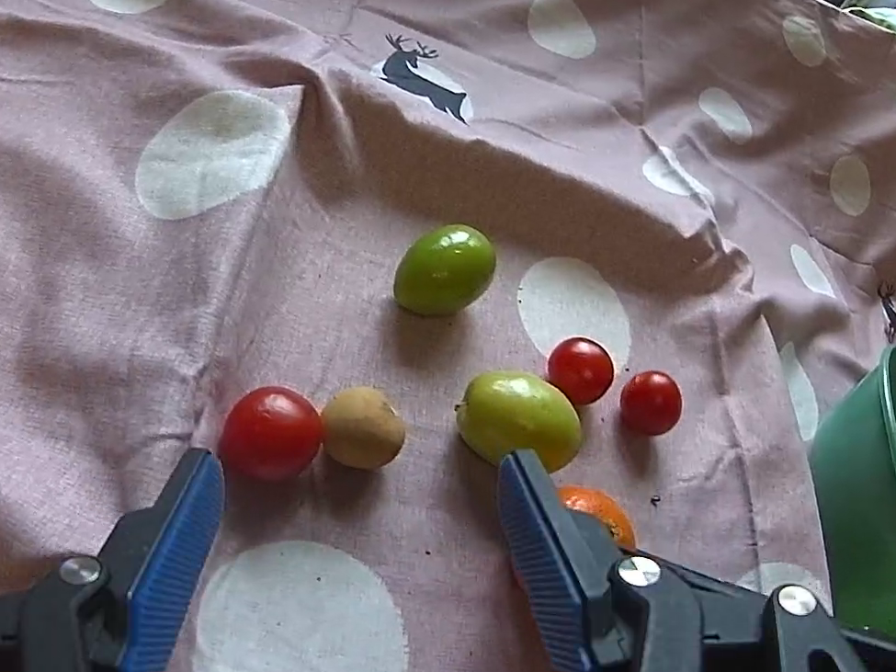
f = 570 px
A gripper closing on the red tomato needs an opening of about 3 cm.
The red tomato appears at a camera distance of 16 cm.
